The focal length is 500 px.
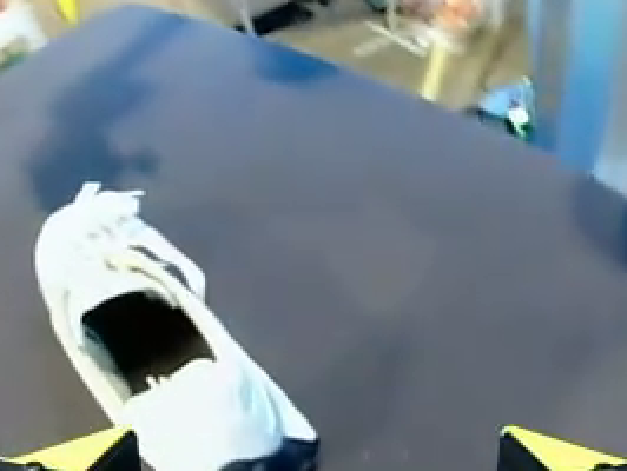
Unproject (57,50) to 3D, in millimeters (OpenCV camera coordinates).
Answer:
(-501, -364, 838)

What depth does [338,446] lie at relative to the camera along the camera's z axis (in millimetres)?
273

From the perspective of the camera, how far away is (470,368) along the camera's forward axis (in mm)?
291

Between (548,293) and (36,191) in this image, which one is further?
(36,191)

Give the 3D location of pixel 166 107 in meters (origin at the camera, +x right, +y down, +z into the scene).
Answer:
(-0.179, -0.157, 0.575)

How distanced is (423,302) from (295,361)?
94mm

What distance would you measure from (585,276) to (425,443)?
167 mm

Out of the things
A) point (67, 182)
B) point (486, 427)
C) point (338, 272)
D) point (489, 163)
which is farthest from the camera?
point (67, 182)

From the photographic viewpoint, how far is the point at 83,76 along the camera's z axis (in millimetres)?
707

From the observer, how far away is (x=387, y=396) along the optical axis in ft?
0.947

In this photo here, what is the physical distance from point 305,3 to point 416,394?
8.674 feet

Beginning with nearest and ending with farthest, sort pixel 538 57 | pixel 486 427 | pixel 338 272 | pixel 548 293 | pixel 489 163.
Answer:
pixel 486 427
pixel 548 293
pixel 338 272
pixel 489 163
pixel 538 57

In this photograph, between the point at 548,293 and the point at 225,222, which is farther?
the point at 225,222

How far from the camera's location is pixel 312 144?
0.467m

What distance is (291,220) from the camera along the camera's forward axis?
1.328 feet

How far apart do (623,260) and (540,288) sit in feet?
0.244

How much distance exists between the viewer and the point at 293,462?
24.6 cm

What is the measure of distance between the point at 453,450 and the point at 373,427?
0.050 metres

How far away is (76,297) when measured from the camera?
23.1 cm

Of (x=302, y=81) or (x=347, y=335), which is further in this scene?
(x=302, y=81)

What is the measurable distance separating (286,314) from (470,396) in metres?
0.137

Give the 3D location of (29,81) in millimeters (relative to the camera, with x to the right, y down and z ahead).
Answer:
(-515, -282, 769)

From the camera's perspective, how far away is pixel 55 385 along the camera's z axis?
13.10 inches
